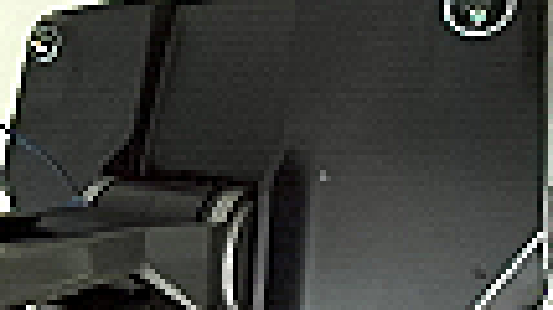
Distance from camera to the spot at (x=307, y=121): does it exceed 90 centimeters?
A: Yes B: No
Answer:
B: No
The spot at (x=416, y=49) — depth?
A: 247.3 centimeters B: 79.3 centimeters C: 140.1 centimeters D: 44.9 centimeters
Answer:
D: 44.9 centimeters
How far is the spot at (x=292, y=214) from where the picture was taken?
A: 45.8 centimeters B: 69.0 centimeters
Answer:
A: 45.8 centimeters
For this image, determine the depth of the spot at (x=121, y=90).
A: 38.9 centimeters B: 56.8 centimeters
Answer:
B: 56.8 centimeters
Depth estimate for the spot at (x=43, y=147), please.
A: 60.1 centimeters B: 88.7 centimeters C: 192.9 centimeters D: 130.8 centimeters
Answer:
A: 60.1 centimeters
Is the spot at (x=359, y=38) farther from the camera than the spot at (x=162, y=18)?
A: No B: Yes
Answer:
A: No
